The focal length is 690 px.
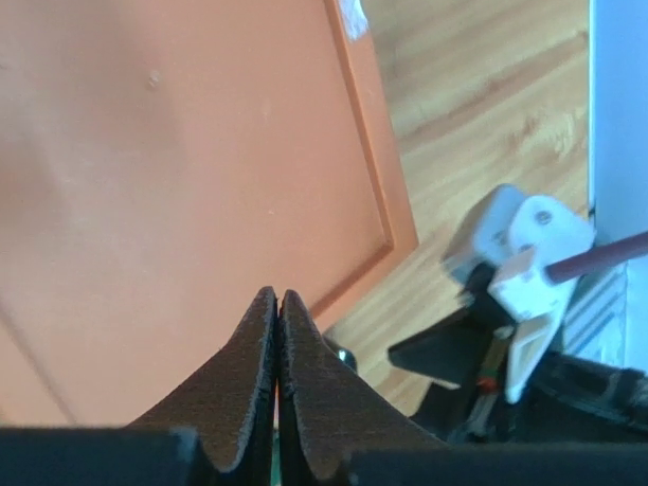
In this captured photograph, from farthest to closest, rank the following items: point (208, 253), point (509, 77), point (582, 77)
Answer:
point (582, 77), point (509, 77), point (208, 253)

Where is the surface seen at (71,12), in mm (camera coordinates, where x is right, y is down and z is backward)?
(-63, -58, -165)

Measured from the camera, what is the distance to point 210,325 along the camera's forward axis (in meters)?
0.223

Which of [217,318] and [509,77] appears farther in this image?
[509,77]

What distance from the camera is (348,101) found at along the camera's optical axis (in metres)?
0.238

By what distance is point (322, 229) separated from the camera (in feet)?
0.810

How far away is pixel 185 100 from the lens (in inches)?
7.64

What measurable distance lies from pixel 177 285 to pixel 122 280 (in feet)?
0.064

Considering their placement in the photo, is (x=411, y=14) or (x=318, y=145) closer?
(x=318, y=145)

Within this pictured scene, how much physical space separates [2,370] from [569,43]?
56.3cm

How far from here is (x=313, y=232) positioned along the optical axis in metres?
0.245

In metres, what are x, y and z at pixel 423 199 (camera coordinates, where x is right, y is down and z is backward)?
(0.074, -0.033, -0.524)

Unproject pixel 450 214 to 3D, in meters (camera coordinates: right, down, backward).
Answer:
(0.099, -0.023, -0.554)

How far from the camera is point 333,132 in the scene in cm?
23.8

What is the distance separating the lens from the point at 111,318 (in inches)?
7.73

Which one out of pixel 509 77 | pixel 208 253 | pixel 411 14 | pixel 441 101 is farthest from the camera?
pixel 509 77

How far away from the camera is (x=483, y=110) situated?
0.547 m

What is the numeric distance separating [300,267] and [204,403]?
158mm

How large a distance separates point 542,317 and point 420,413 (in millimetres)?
72

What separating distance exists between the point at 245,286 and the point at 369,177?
0.211 ft

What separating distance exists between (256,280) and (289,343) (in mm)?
119

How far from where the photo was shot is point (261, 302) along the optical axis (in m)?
0.142

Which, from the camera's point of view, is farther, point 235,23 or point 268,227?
point 268,227
